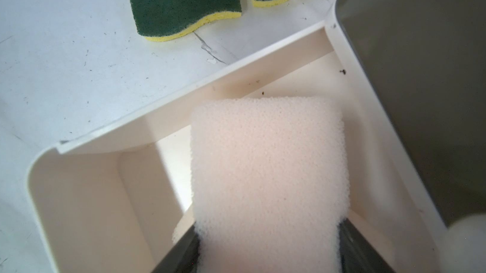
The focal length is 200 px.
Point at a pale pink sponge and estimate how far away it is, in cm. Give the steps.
Position in the image: (270, 171)
Edge pixels: (193, 199), (348, 197)
Size in the image = √((348 − 193)² + (199 − 197)²) = 155 px
True size ≈ 7.0 cm
Depth = focal length × true size / size in the image = 200 × 7.0 / 155 = 9.0 cm
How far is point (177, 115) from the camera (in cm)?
11.3
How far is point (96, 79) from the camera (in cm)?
21.0
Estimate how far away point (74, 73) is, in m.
0.209
